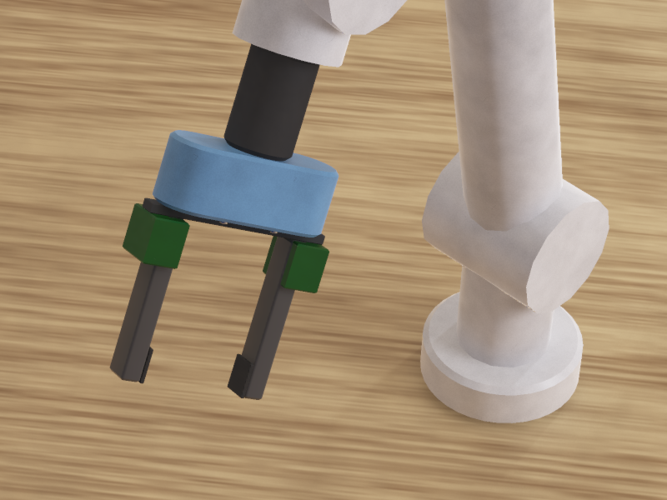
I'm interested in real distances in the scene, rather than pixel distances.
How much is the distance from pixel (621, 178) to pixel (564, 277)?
~0.29 metres
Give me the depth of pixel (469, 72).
~1.61 metres
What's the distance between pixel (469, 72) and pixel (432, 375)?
~0.28 metres
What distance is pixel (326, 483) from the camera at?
~1.76 metres
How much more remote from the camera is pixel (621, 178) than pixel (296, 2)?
~0.55 metres
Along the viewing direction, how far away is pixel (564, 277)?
~1.74 metres
